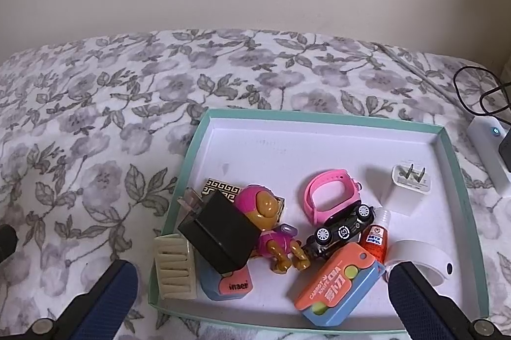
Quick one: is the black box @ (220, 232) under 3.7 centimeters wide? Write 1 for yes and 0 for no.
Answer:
0
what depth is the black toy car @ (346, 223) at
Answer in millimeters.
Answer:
About 246 millimeters
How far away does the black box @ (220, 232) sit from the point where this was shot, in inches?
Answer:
About 8.2 inches
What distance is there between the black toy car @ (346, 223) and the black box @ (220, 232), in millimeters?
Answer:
About 107 millimeters
